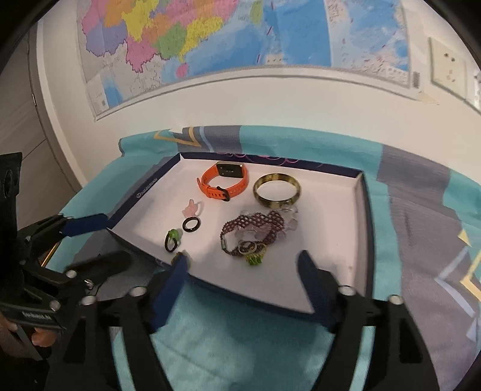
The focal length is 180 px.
(1) Give me the width of the orange watch, please. In m, please. Tell me briefly.
Solution: Something like 0.067 metres.
(2) Of the cloth and the orange watch, which has the smaller depth? Tell me briefly.
Solution: The cloth.
(3) The cloth seen at (216, 342) is how far from the orange watch seen at (222, 168) (m)? Tell me briefly.
Solution: Looks like 0.223 metres.
